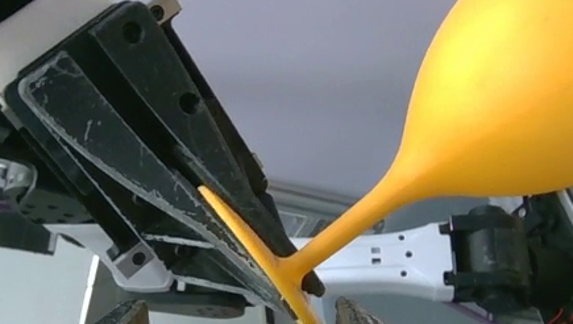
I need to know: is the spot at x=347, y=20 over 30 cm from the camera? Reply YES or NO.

YES

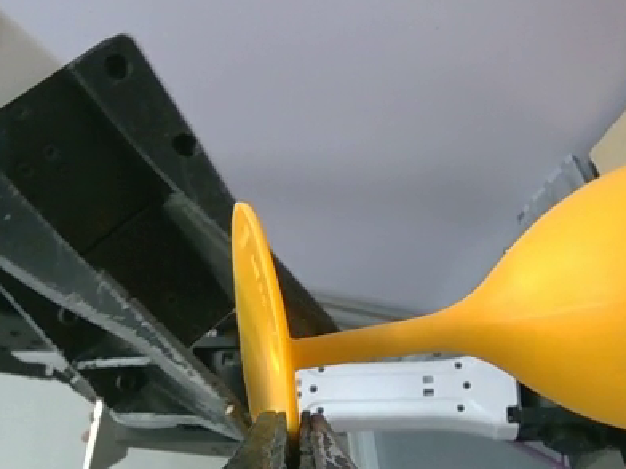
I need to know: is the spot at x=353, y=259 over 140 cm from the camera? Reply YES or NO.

NO

